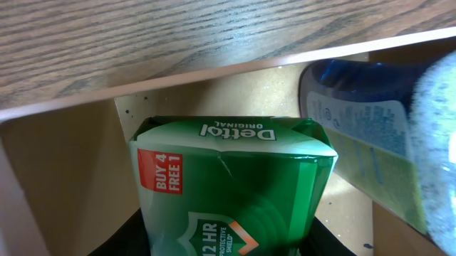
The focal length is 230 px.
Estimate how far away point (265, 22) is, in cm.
15.4
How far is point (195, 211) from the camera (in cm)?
6.1
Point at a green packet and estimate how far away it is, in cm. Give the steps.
Pixel: (233, 171)
Edges: (137, 186), (324, 186)
Apparent span = 324 − 137 = 187 px
Actual span ≈ 4.9 cm
Depth = focal length × actual span ÷ apparent span = 230 × 4.9 ÷ 187 = 6.0 cm
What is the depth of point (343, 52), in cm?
6.4
